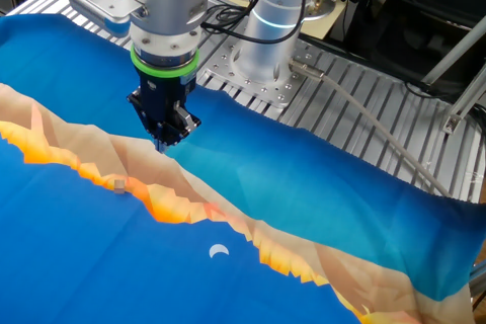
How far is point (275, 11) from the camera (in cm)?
99.0
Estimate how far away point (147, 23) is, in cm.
51.4
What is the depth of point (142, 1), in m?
0.494
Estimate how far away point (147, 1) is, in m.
0.491
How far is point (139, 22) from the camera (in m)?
0.519
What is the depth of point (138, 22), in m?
0.520
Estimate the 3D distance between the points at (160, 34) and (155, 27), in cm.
1.2
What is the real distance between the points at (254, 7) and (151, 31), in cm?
58.0
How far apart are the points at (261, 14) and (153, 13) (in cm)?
57.4
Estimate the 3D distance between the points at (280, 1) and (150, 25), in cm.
54.0
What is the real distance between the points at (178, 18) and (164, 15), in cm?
1.6
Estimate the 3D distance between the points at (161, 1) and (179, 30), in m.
0.044
